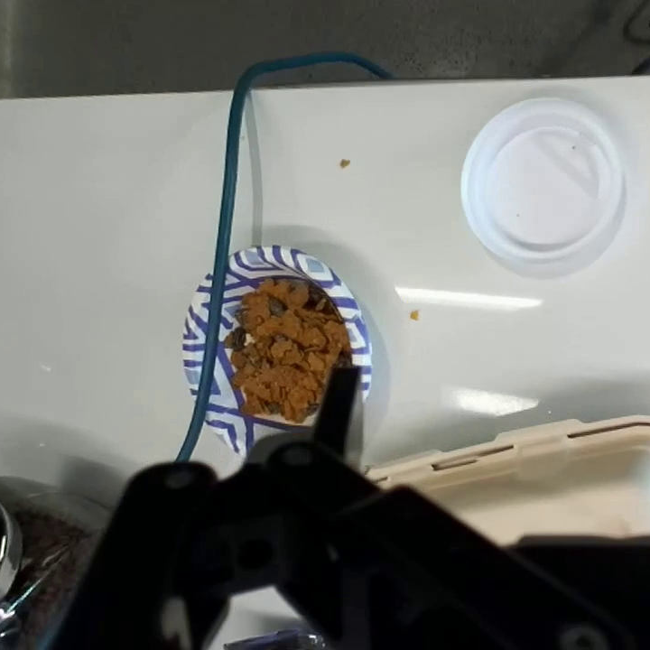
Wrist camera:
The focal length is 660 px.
Operator: Placing a thin print of this photo face up on a lightbox and looking down, which side would the white round lid appear on: left or right?
Robot: right
Operator: If you guide a person facing the camera toward the white round lid by clock directions, with 12 straight ahead, is it closer to 3 o'clock or 9 o'clock?
Robot: 9 o'clock
